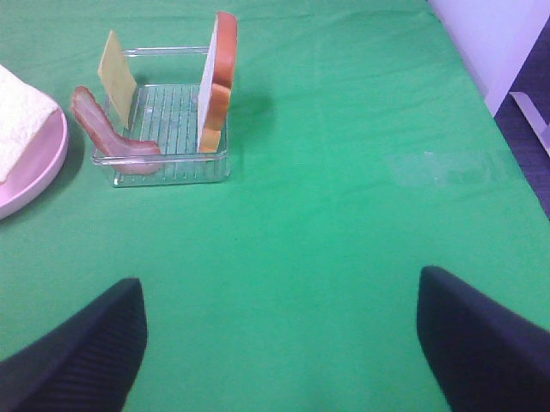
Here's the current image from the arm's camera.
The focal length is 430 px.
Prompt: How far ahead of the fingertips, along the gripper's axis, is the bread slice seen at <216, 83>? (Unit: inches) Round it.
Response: Roughly 12 inches.

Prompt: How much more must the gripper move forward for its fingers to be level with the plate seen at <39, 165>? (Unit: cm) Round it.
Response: Roughly 35 centimeters.

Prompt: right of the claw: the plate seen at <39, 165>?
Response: No.

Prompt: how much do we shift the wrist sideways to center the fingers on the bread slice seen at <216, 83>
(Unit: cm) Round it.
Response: Left: 5 centimeters.

